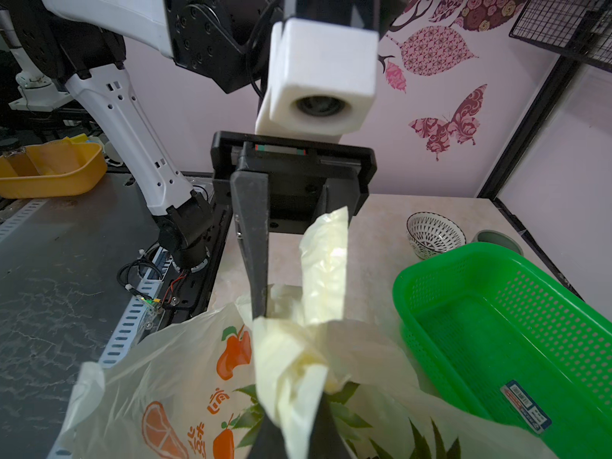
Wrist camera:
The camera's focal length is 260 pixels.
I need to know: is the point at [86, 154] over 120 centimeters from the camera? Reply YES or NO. NO.
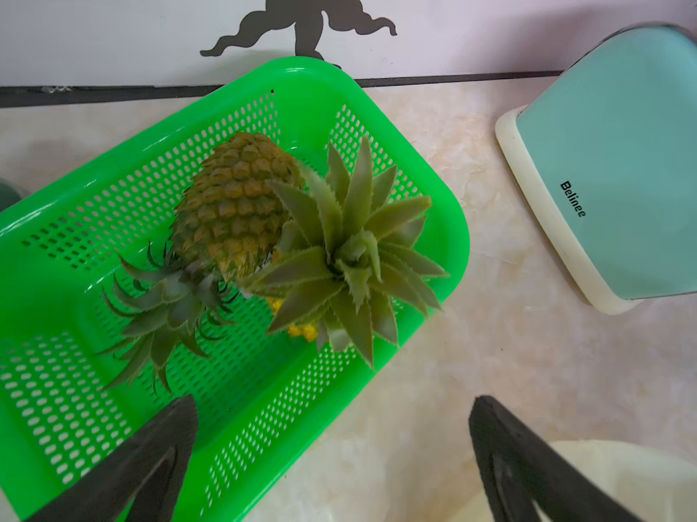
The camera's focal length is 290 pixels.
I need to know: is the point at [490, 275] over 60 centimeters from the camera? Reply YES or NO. NO.
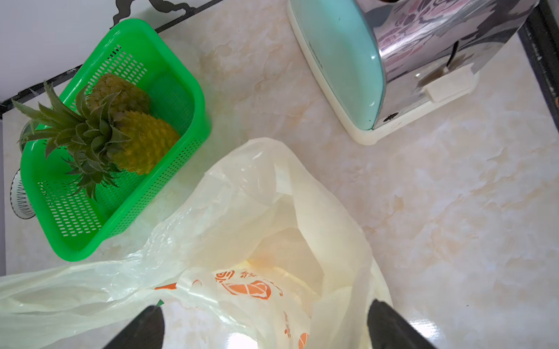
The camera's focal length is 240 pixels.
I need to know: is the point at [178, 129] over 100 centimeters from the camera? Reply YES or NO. NO.
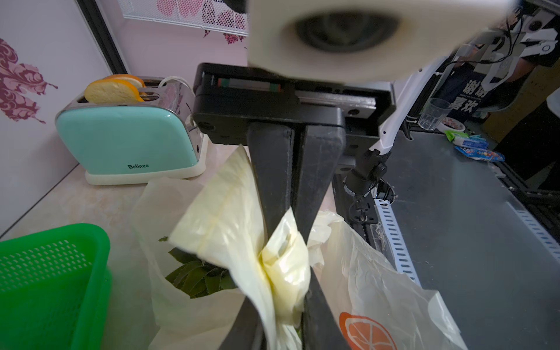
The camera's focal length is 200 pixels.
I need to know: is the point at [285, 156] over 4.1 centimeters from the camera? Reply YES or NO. YES.
